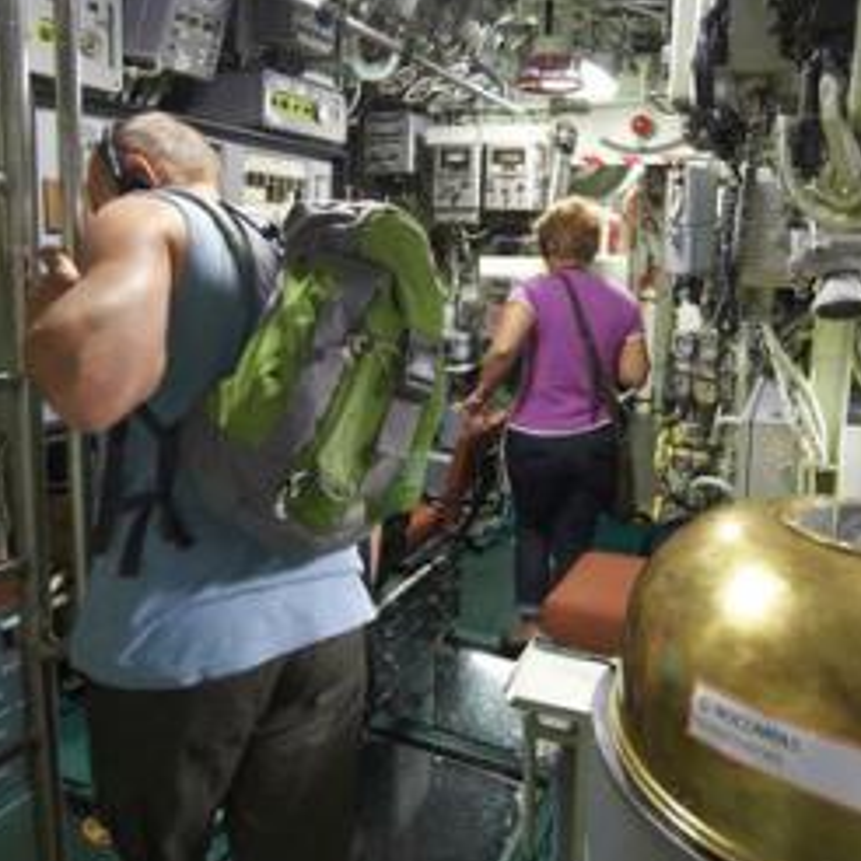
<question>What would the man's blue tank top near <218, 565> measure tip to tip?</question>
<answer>About 0.66 meters</answer>
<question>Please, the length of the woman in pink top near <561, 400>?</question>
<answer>About 1.36 meters</answer>
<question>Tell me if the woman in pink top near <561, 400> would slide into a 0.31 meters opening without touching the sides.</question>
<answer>No</answer>
